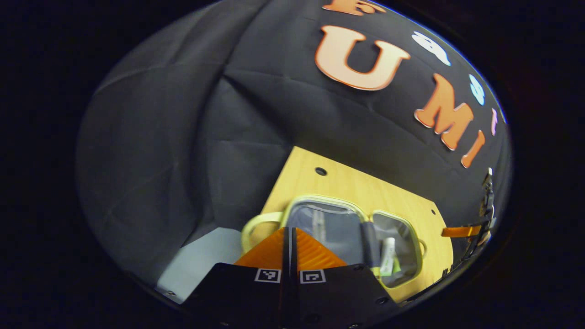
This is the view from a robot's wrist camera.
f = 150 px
[INFO] the surface at (335, 77)/the surface at (380, 196) closer to camera: surface at (335, 77)
